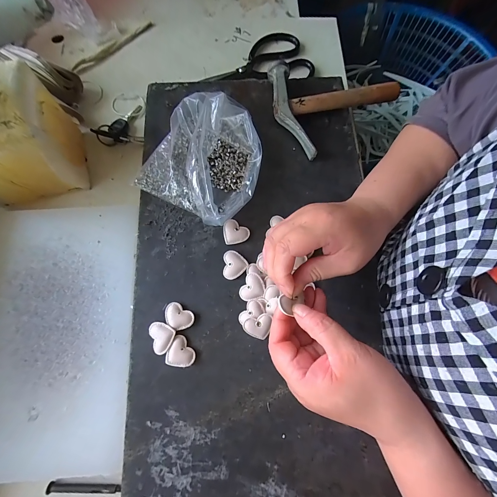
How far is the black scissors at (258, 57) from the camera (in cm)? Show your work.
Opposite edges: (200, 80), (313, 75)
Actual size across the view ≈ 18.8 cm
Apparent size = √((313 - 200)² + (80 - 75)²) = 113 px
Focal length ≈ 250 px
Distance = focal length · actual size / apparent size = 250 · 18.8 / 113 = 41.6 cm
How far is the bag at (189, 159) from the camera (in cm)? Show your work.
Opposite edges: (239, 103), (180, 207)
Actual size across the view ≈ 15.2 cm
Apparent size = √((239 - 180)² + (207 - 103)²) = 120 px
Distance = focal length · actual size / apparent size = 250 · 15.2 / 120 = 31.7 cm
